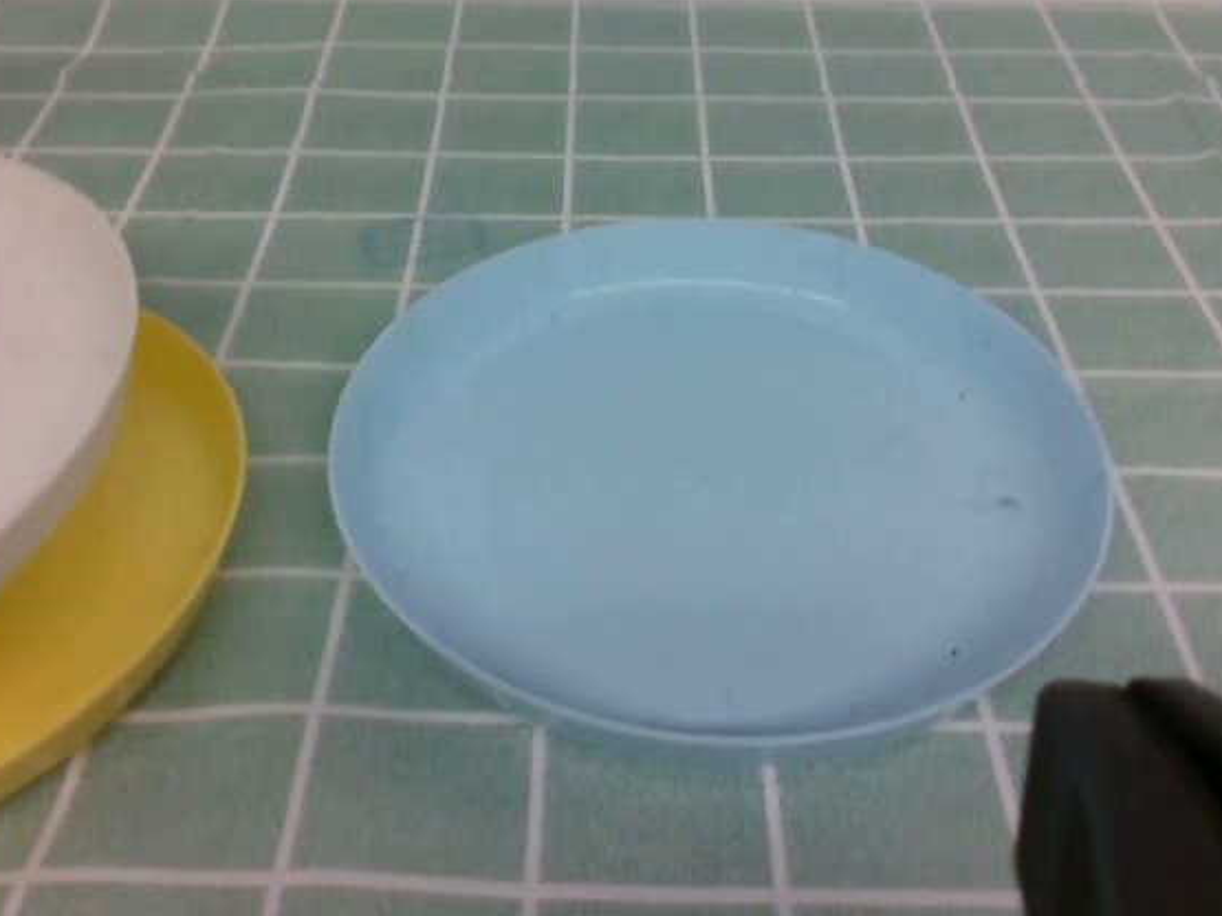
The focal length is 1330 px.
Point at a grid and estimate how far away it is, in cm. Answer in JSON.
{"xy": [302, 157], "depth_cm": 45.2}
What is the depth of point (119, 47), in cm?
50.4
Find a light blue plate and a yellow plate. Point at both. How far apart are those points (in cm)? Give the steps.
Light blue plate: pixel (714, 487), depth ≈ 33.9 cm
Yellow plate: pixel (9, 694), depth ≈ 29.0 cm
Offset across the image ≈ 16.3 cm
Depth offset = 33.9 − 29.0 = 4.9 cm
Straight-line distance = √(offset across the image² + depth offset²) = √(16.3² + 4.9²) = 17.0 cm
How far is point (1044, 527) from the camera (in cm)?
32.6
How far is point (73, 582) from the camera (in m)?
0.313
